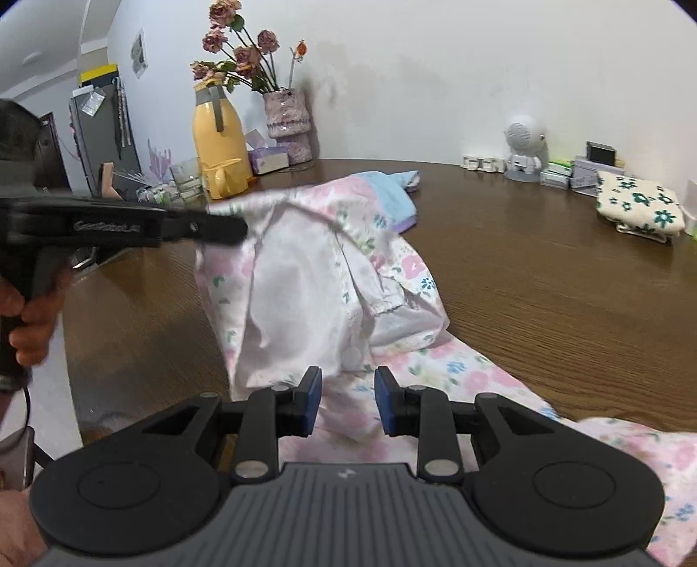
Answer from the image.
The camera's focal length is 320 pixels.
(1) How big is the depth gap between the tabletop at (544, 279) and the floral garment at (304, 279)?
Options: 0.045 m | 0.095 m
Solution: 0.095 m
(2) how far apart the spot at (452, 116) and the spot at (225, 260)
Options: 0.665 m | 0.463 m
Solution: 0.665 m
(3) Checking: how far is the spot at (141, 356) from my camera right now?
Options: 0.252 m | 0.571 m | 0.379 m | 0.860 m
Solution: 0.252 m
